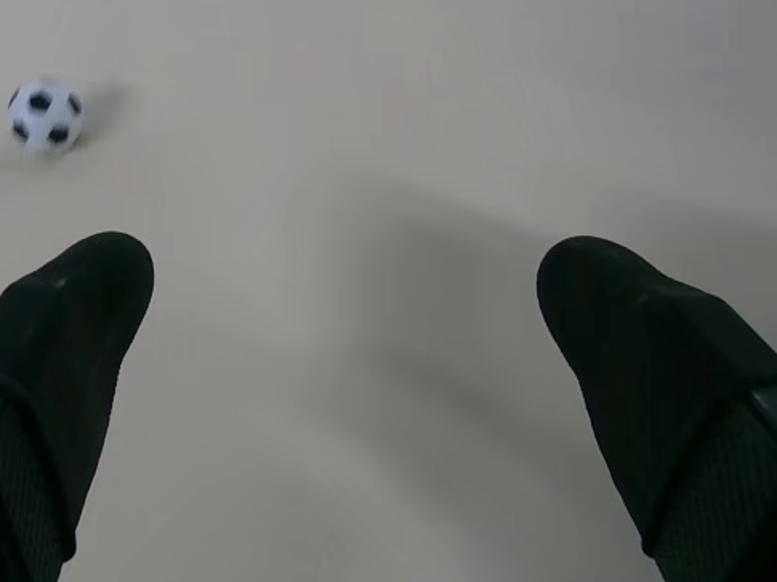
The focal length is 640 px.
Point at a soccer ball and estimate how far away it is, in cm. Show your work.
Position in the image: (44, 108)
Edge pixels: (12, 123), (82, 109)
Size in pixels = sqrt((82 - 12)^2 + (123 - 109)^2) = 71 px
Real size: about 2.4 cm
Depth = focal length * real size / size in pixels = 640 * 2.4 / 71 = 21.6 cm
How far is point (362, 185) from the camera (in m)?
0.161
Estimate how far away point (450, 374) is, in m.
0.116
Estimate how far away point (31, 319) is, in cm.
6.9
